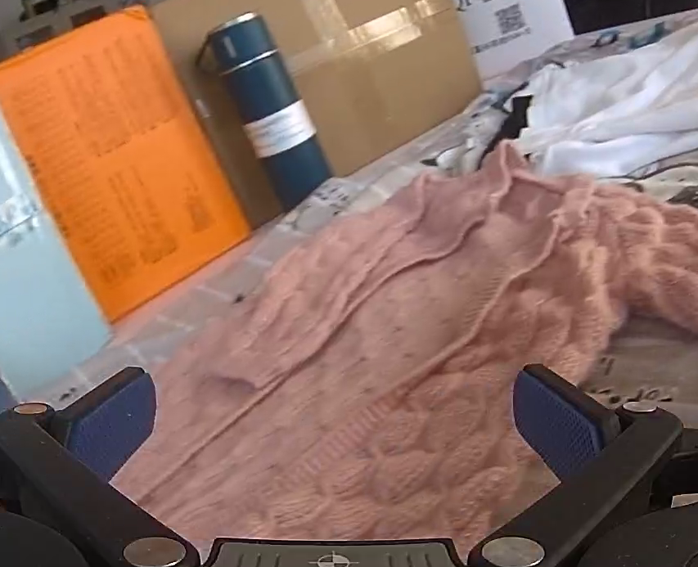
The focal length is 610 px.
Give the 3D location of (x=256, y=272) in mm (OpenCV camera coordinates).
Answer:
(-80, -9, 530)

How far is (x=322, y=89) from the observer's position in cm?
71.6

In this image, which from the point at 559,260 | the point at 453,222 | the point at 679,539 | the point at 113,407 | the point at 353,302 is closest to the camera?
the point at 679,539

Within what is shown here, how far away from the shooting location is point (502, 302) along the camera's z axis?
0.929 ft

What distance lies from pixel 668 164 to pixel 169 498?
36.4 cm

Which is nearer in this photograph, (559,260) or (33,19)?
(559,260)

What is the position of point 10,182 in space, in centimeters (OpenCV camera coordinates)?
(-29.8, -8.4, 47.4)

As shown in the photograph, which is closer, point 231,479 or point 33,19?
point 231,479

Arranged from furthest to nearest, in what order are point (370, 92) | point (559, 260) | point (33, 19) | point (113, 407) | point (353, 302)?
point (33, 19)
point (370, 92)
point (353, 302)
point (559, 260)
point (113, 407)

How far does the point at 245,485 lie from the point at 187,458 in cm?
4.9

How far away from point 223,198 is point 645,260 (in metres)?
0.496

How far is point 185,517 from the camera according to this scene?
0.238 m

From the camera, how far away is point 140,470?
0.288 m

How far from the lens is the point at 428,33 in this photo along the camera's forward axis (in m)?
0.781

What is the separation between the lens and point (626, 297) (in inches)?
9.55

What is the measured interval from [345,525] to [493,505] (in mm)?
52

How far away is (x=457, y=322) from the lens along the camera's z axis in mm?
301

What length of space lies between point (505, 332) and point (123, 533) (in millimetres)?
217

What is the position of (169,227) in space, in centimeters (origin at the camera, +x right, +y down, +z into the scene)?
(-18.9, -5.7, 62.6)

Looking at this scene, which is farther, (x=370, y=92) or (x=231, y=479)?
(x=370, y=92)

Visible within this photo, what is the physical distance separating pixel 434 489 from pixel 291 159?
475mm

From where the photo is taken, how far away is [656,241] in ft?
0.852

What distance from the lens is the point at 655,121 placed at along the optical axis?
405mm
